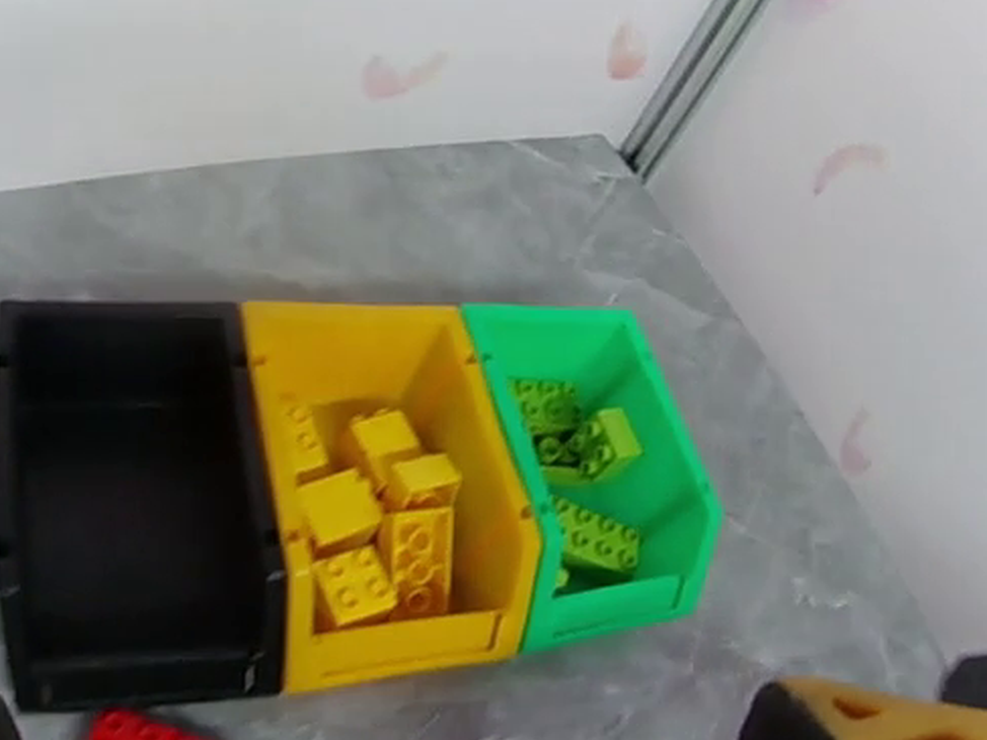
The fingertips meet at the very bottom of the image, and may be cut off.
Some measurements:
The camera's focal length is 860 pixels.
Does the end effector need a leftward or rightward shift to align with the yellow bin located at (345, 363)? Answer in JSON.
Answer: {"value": "left"}
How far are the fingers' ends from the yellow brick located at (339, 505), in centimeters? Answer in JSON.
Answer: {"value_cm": 32.6}
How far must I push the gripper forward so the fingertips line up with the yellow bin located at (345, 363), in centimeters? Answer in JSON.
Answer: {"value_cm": 34.0}
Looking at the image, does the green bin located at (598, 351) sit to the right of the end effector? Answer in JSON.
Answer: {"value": true}
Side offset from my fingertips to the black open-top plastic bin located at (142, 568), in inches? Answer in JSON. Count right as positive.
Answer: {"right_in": -4.7}
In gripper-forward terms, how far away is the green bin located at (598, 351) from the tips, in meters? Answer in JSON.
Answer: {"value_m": 0.390}
